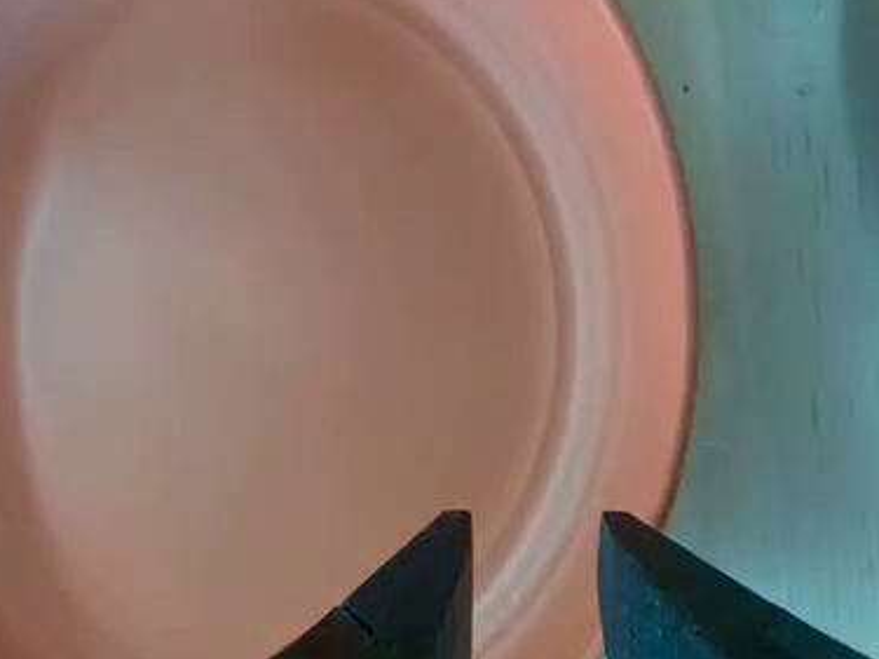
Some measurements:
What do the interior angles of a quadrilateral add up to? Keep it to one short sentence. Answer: They add up to 360 degrees.
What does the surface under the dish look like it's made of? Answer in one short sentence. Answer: It looks like painted wood, though it's hard to be certain.
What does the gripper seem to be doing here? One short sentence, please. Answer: It seems to be reaching for the rim of a plate, perhaps to pick it up.
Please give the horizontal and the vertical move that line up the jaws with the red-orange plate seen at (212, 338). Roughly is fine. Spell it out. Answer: seven centimetres to the left / one centimetre up
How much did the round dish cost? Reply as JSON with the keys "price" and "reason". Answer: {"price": null, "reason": "The photo doesn't show what it cost."}
